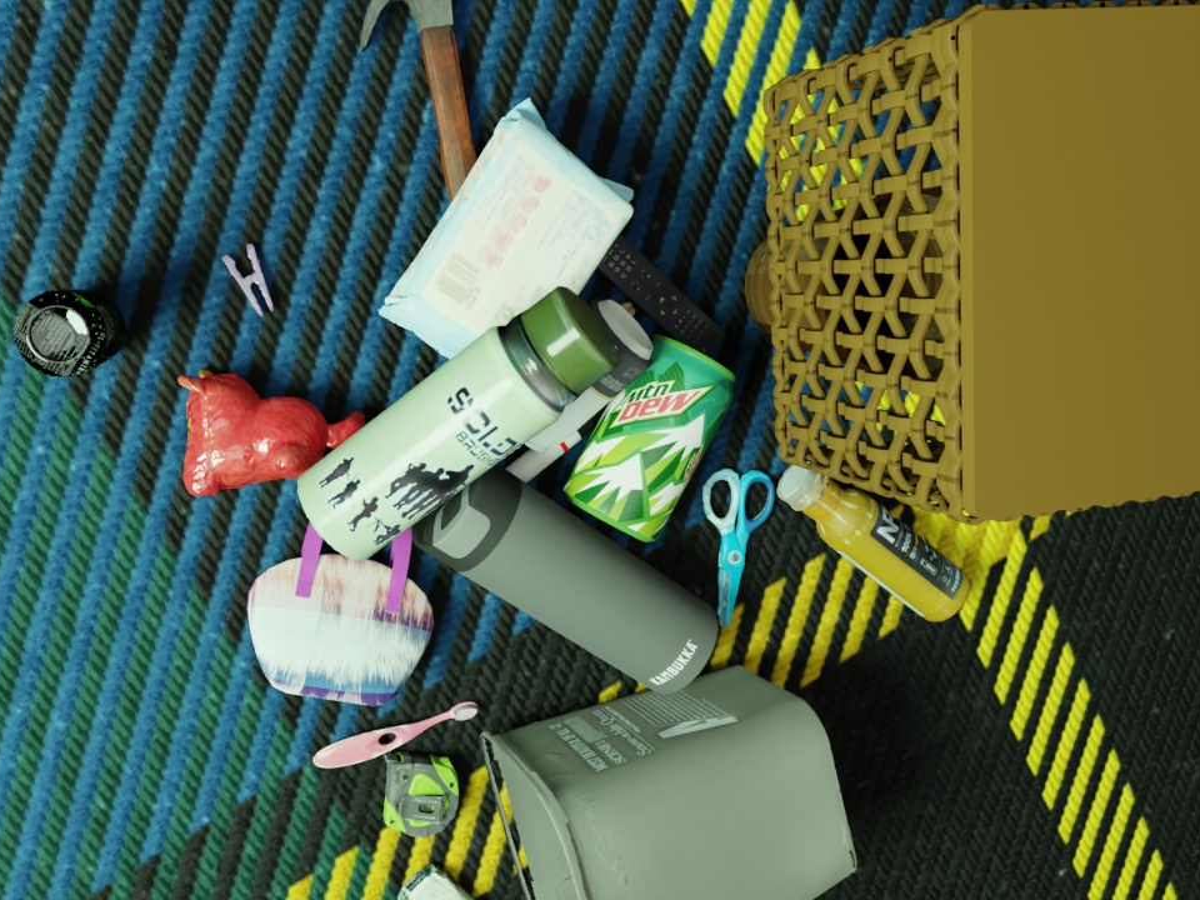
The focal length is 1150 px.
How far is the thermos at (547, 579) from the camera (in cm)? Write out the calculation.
Edge pixels: (449, 500), (709, 660)
Physical size parallel to the image plane ≈ 23.2 cm
Apparent size = sqrt((709 - 449)^2 + (660 - 500)^2) = 305 px
Depth = focal length * physical size / apparent size = 1150 * 23.2 / 305 = 87.5 cm
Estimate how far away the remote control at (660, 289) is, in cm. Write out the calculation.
Edge pixels: (608, 251), (716, 351)
Physical size parallel to the image plane ≈ 11.6 cm
Apparent size = sqrt((716 - 608)^2 + (351 - 251)^2) = 147 px
Depth = focal length * physical size / apparent size = 1150 * 11.6 / 147 = 90.7 cm
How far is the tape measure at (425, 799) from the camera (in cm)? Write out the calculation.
Edge pixels: (421, 753), (421, 837)
Physical size parallel to the image plane ≈ 6.7 cm
Apparent size = 837 - 753 = 84 px
Depth = focal length * physical size / apparent size = 1150 * 6.7 / 84 = 91.7 cm
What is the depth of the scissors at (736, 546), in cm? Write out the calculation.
Edge pixels: (728, 468), (728, 624)
Physical size parallel to the image plane ≈ 13.1 cm
Apparent size = 624 - 468 = 156 px
Depth = focal length * physical size / apparent size = 1150 * 13.1 / 156 = 96.6 cm
